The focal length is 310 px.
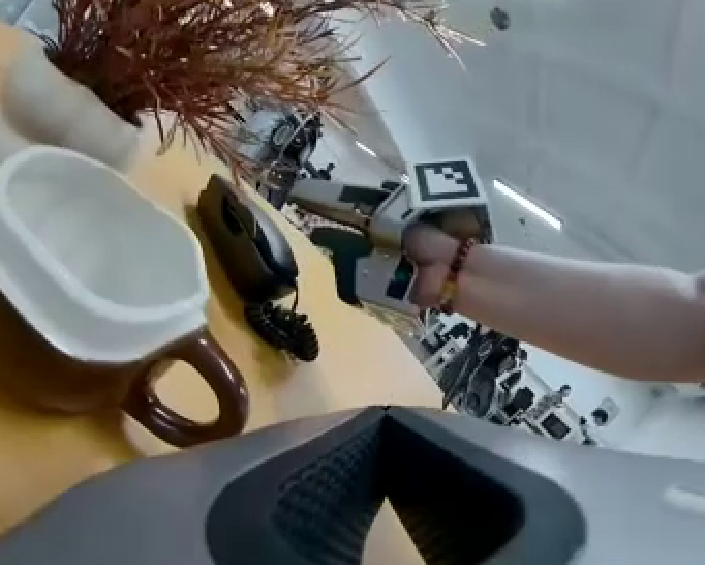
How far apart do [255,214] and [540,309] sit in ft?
0.93

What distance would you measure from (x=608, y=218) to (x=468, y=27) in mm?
3425

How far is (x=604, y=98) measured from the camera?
2377 mm

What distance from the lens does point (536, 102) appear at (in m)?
3.28

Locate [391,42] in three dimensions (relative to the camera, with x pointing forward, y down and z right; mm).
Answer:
(3210, -2967, 420)

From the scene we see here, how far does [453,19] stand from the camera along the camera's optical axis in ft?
10.03

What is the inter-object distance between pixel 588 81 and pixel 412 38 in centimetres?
223.4

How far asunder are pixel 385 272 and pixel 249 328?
0.13 meters

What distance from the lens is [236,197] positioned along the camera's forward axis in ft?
1.06

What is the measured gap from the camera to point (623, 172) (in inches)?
114.08

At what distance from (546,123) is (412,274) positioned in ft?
15.09

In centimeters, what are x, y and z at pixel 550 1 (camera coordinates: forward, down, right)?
(196.3, -273.2, 185.7)

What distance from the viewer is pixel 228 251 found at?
1.002 ft

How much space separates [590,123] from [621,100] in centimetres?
60.1

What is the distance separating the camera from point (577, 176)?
12.105 feet

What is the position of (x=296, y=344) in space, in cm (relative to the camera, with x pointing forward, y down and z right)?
(28.9, 5.8, -5.2)

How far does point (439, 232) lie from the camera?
265mm

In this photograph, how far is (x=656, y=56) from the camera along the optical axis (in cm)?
153.7
